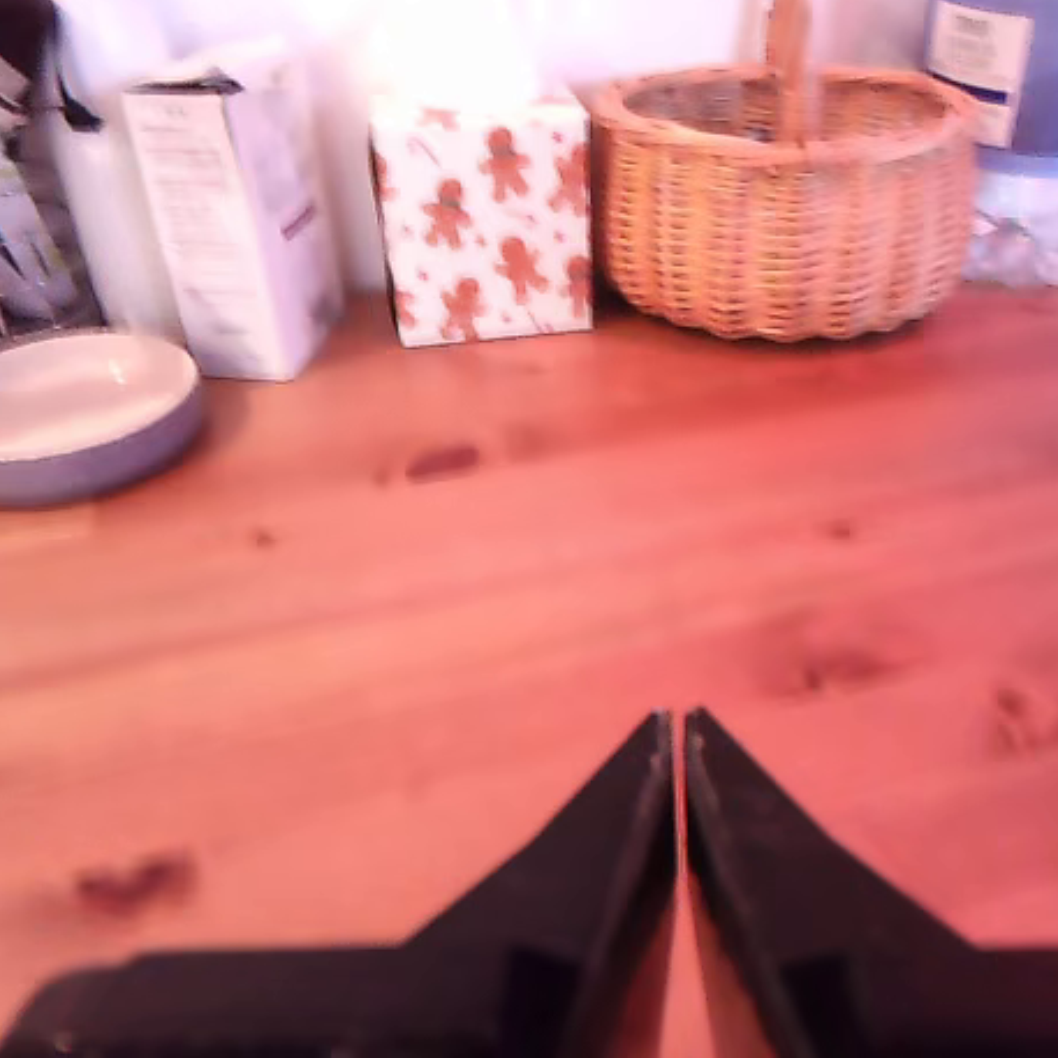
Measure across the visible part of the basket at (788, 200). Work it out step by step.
Actual size ~ 22.0 cm
Edge pixels: (629, 303), (923, 77)
Apparent size = sqrt((923 - 629)**2 + (303 - 77)**2) = 371 px
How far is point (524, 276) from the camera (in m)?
0.59
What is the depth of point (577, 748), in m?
0.35
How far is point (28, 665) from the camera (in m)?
0.38
